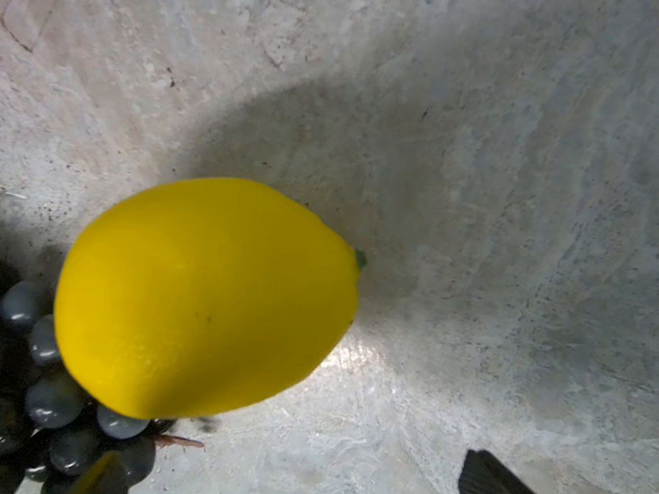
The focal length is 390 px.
I want to know how far the surface at 485,480 is from the camera. (in cm) Digits only. Answer: 8.7
depth from camera for the surface at 425,316
(in cm) Digits only. Answer: 13.3
Could you estimate how far the surface at 476,3 is from the camera? (in cm) Digits only. Answer: 11.5
How far is the surface at 460,272 from me, looking through this camera? (in cm) Digits only. Answer: 12.8
What's the camera depth reading for the surface at 656,35? (in cm) Digits only. Answer: 10.9
Judging from the image, how far is the surface at 425,316 from the surface at 656,35? (in cm) Digits only. Answer: 9.3
I'd like the distance from the camera to the surface at 284,46. (in cm) Digits only. Answer: 12.6
